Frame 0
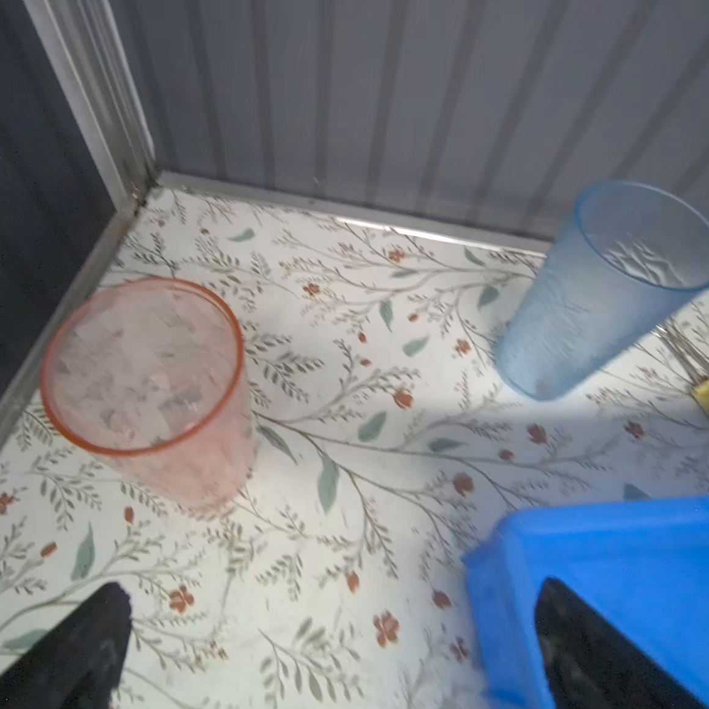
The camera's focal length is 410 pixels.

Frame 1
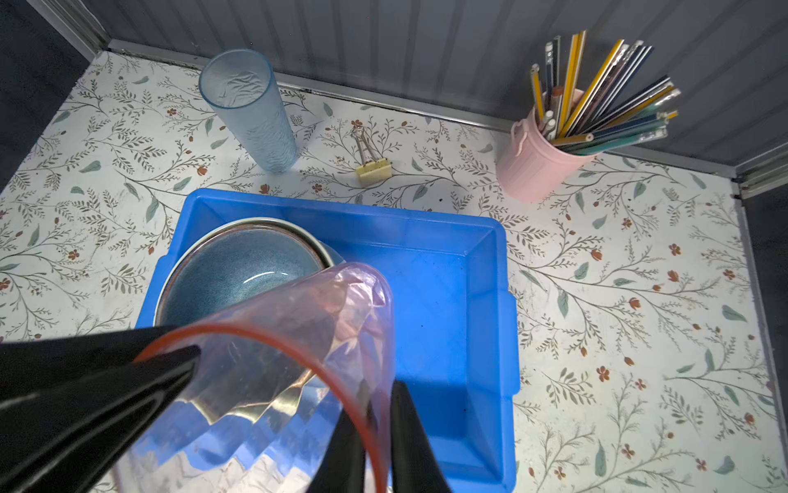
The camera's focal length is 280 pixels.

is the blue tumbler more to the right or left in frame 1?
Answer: Left.
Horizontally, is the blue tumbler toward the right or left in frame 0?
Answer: Right.
